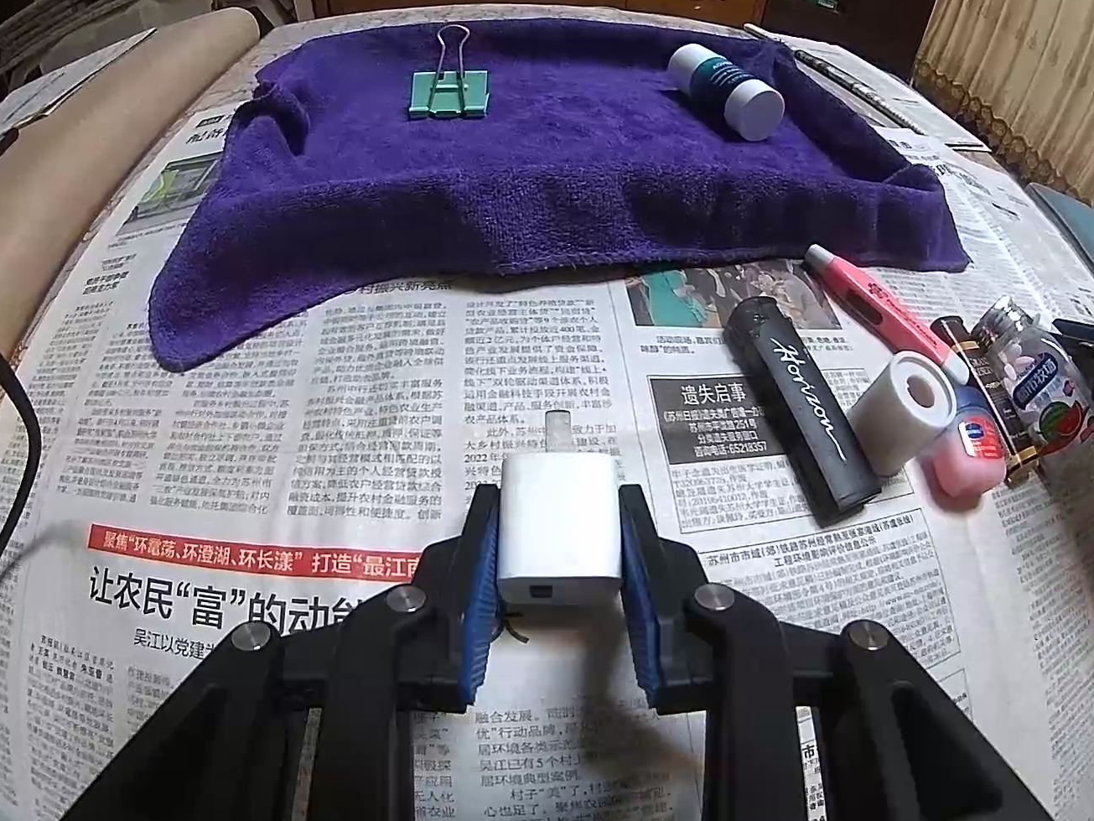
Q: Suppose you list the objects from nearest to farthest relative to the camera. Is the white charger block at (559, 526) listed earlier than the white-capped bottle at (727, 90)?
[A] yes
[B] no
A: [A] yes
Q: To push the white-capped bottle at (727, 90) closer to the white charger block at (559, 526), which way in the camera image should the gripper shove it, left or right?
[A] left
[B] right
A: [A] left
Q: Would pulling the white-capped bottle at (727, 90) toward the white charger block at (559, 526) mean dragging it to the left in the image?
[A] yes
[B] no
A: [A] yes
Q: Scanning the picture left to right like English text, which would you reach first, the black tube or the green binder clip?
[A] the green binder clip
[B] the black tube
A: [A] the green binder clip
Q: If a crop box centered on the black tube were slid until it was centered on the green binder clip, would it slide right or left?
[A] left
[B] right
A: [A] left
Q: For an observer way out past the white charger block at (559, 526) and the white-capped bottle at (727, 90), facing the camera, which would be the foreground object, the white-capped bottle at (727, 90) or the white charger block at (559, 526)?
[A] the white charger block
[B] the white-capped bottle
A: [B] the white-capped bottle
